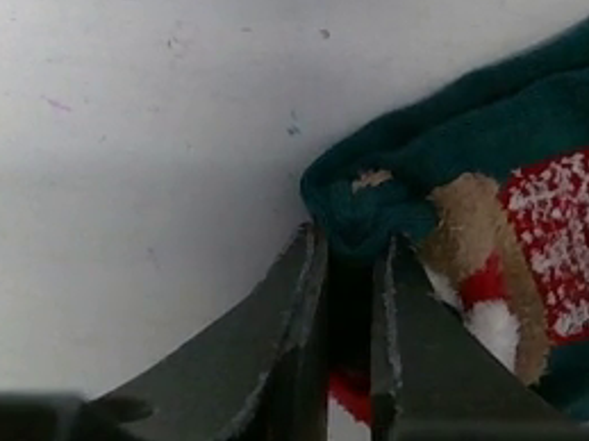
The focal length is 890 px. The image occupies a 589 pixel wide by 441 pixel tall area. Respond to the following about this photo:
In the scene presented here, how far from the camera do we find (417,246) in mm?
155

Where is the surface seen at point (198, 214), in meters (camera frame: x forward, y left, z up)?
(0.154, 0.016, 0.001)

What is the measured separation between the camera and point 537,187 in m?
0.16

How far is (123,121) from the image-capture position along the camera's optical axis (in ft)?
0.47

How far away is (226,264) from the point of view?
160 millimetres

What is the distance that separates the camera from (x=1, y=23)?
131 mm

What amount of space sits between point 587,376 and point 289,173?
0.08 m

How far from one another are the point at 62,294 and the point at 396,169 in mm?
60

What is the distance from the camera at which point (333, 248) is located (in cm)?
14.9

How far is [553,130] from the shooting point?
0.516 ft

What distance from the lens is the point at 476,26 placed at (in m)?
0.15

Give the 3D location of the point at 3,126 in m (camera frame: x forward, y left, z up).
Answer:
(0.138, 0.043, 0.014)

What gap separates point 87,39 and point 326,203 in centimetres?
4.7

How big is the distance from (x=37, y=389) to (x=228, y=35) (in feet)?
0.23

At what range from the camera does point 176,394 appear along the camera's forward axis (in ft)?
0.27

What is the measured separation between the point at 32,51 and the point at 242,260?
0.05 metres

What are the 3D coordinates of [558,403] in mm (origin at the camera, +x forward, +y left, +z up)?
(182, -54, -38)
